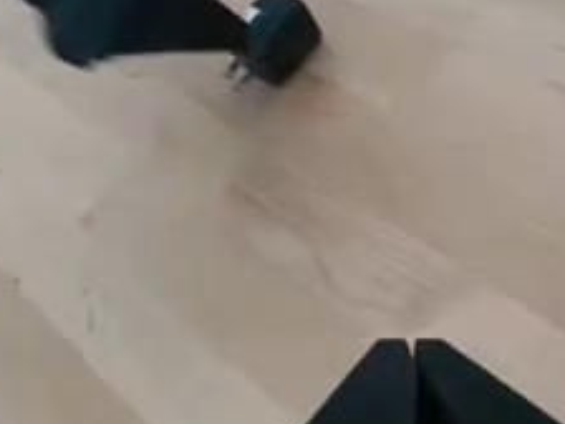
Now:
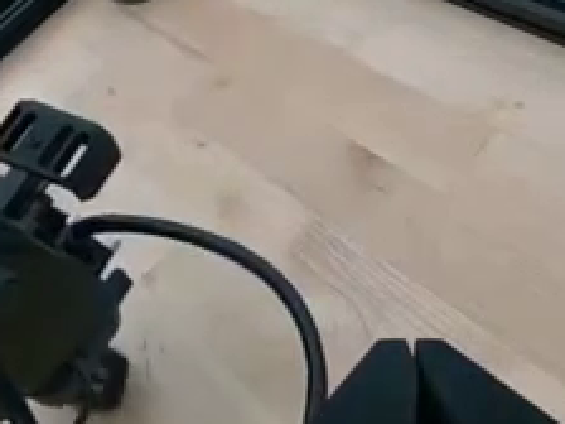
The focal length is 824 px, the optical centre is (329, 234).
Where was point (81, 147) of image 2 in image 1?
moved
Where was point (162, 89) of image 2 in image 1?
hidden
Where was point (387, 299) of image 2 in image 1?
[340, 230]
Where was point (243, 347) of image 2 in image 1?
[191, 287]
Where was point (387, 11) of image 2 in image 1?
out of view
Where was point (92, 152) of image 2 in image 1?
moved
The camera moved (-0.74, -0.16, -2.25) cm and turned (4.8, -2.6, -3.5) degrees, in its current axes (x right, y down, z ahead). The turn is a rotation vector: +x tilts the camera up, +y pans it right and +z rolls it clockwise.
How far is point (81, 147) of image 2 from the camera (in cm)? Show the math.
In image 1: it moved, so can't triangulate
Estimated depth ≈ 35.8 cm
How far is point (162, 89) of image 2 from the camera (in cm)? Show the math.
In image 1: hidden, so can't triangulate
Estimated depth ≈ 57.1 cm
